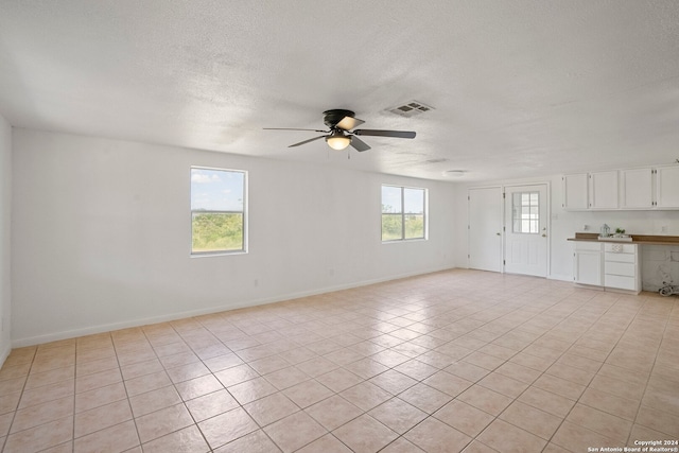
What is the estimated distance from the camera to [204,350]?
137 inches

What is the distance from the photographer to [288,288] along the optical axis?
5.69 metres

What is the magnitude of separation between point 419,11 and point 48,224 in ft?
14.5

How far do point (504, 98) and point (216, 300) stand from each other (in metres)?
4.48

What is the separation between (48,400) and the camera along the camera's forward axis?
8.36 ft

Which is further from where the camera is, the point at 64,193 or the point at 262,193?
the point at 262,193

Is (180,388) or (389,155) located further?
(389,155)

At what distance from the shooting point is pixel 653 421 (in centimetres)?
224

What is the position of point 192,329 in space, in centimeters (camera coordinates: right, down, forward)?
(-188, 132, 415)

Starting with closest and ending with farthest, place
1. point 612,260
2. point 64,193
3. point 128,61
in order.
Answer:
point 128,61, point 64,193, point 612,260

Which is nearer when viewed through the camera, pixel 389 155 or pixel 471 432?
pixel 471 432

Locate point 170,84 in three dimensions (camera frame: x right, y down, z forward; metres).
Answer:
(-1.27, -1.06, 2.43)

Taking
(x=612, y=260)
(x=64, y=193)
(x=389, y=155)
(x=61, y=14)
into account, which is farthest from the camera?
(x=612, y=260)

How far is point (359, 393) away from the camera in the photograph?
8.64ft

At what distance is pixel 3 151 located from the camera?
3223mm

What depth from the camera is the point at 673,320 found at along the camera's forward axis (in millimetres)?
4387

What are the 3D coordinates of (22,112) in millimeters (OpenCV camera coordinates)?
(-2993, -1073, 3064)

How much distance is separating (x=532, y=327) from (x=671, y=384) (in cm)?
148

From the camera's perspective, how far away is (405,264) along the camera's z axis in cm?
771

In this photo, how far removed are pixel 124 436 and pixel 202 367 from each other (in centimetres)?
99

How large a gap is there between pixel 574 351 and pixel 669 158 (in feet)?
13.2

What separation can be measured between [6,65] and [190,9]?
154cm

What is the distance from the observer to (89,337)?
12.7 feet
